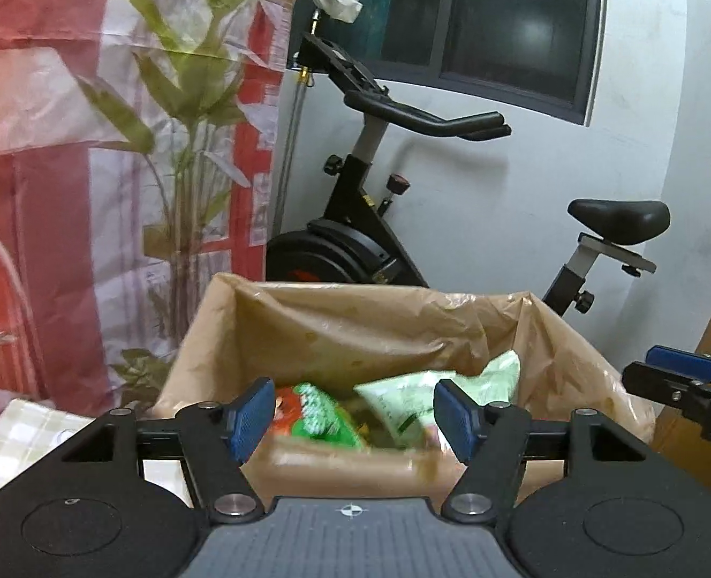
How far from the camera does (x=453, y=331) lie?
369mm

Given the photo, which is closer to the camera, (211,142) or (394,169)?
(211,142)

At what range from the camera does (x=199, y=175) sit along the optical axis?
59.0cm

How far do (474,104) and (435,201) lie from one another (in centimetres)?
31.6

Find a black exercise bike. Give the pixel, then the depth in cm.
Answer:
(387, 229), 97.1 cm

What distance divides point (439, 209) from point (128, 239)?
35.17 inches

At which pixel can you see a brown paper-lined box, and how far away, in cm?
(361, 325), 35.6 cm

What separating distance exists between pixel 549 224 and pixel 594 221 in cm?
31.0

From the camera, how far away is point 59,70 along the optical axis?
0.310 metres

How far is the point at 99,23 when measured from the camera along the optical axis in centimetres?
32.6

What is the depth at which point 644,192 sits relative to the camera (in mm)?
895

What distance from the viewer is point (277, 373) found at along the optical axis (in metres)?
0.356

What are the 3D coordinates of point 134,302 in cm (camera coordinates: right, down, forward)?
(-34.1, 2.0, 55.1)

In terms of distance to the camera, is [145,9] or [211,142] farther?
[211,142]

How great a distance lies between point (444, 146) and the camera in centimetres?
110.6

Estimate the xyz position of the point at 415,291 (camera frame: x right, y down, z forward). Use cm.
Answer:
(5.4, 0.2, 36.0)

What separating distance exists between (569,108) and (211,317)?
1.192 meters

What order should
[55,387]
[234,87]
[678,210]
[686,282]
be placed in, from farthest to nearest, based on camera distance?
[678,210] → [686,282] → [234,87] → [55,387]

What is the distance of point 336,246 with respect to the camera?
1010 mm

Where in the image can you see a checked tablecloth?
(13, 433)
